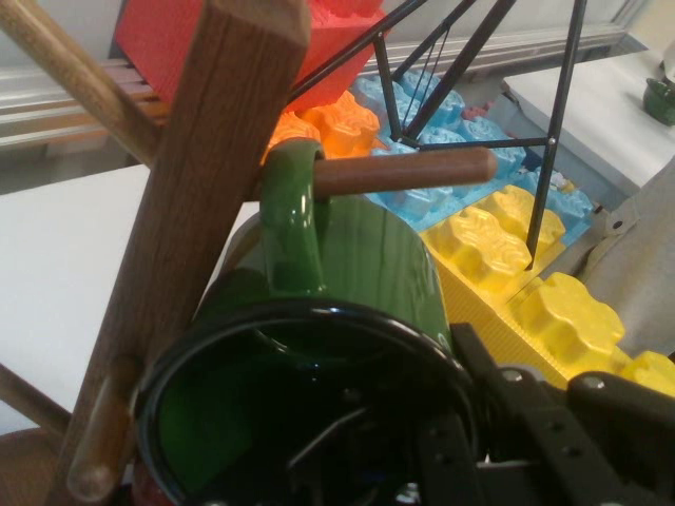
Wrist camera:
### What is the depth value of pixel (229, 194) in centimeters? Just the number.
15.7

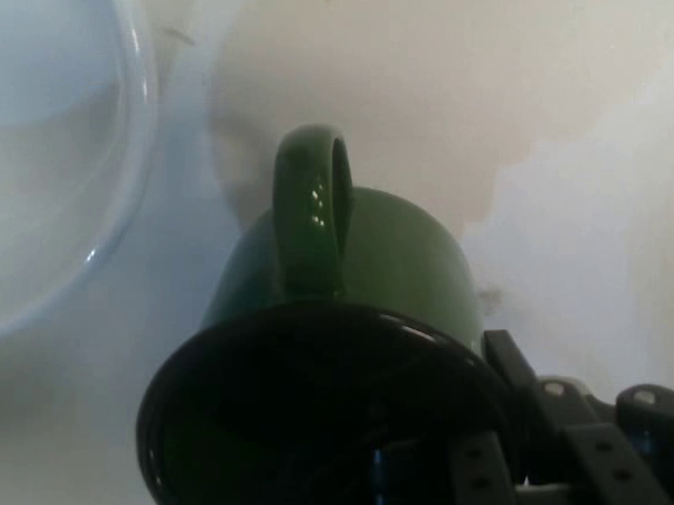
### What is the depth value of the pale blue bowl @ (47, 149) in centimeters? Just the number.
23.9

